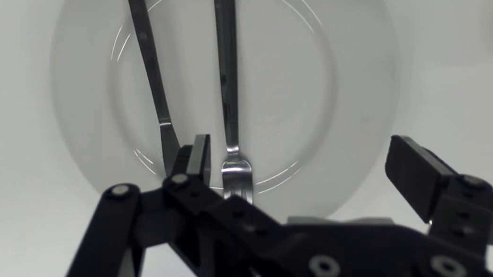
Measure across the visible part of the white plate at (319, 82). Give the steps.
Real size: about 25.1 cm
Edge pixels: (52, 77), (396, 79)
Size in pixels = sqrt((396 - 52)^2 + (79 - 77)^2) = 344 px
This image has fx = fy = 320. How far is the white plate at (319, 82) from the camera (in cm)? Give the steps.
Depth = focal length * real size / size in pixels = 320 * 25.1 / 344 = 23.3 cm
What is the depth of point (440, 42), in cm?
24.2
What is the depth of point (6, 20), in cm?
26.4
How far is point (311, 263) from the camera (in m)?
0.070
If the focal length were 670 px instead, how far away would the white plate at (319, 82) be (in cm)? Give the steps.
Depth = focal length * real size / size in pixels = 670 * 25.1 / 344 = 48.9 cm
